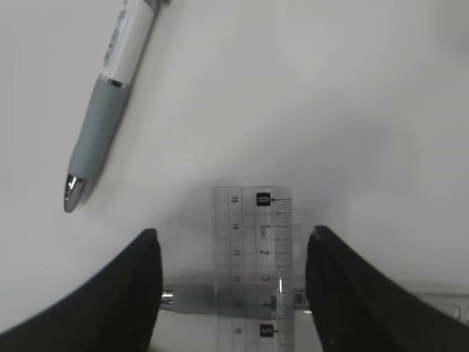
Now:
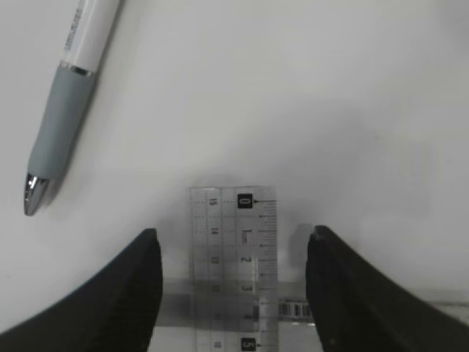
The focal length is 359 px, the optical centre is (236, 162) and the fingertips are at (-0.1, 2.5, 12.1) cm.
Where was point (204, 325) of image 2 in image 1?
[226, 312]
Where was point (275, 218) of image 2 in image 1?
[290, 215]
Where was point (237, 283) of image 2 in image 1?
[256, 274]
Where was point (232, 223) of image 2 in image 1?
[252, 219]
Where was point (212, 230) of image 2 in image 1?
[234, 226]
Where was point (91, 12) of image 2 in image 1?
[127, 31]
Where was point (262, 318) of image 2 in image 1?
[279, 306]
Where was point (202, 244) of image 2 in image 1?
[225, 238]
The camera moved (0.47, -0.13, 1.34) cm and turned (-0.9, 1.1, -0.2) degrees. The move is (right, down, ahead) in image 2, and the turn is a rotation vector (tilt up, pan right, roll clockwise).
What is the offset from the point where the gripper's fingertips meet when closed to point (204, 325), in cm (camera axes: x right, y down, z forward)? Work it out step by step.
Match in image 1: (226, 312)
Lens distortion: small
Without the rotation = (226, 312) rotated by (0.9, -1.1, 0.2) degrees = (219, 305)
Shift in y = 305 - 325 = -20 px
Pixels from centre = 305 - 162 = 143 px
Depth = (focal length · move down - pixels from centre · move ahead) / shift = (359 · (-0.13) - 143 · 1.34) / (-20) = (-46.67 - 191.62) / (-20) = -238.29 / (-20) = 11.9 cm
Right of the camera = (x - centre x) · depth / focal length = (204 - 236) · 11.9 / 359 = -1.1 cm
Down from the camera = (y - centre y) · depth / focal length = (325 - 162) · 11.9 / 359 = 5.4 cm
From the fingertips = (right, down, depth) - fingertips = (-1.1, 5.4, 11.9) - (-0.1, 2.5, 12.1) = (-1.0, 2.9, -0.2) cm
Between the fingers? no
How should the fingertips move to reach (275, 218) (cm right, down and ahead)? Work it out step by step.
Match in image 1: (290, 215)
Lens distortion: small
Without the rotation = (290, 215) rotated by (0.9, -1.1, 0.2) degrees = (283, 209)
Shift in y = 209 - 218 = -9 px, too small to triangulate
Estimated depth ≈ 12.2 cm
Right of the camera = (x - centre x) · depth / focal length = (275 - 236) · 12.2 / 359 = 1.3 cm
Down from the camera = (y - centre y) · depth / focal length = (218 - 162) · 12.2 / 359 = 1.9 cm
From the fingertips = (right, down, depth) - fingertips = (1.3, 1.9, 12.2) - (-0.1, 2.5, 12.1) = (1.4, -0.6, 0.1) cm
Between the fingers? yes
